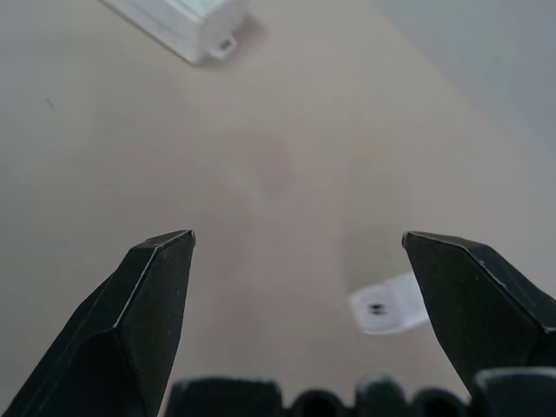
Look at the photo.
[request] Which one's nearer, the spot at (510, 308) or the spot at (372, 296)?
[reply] the spot at (510, 308)
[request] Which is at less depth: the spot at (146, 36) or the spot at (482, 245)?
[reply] the spot at (482, 245)
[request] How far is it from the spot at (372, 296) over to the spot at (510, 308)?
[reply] 0.112 metres
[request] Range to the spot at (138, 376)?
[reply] 0.062 metres
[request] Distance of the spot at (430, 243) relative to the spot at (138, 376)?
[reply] 0.073 metres
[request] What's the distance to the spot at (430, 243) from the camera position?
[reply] 0.088 metres
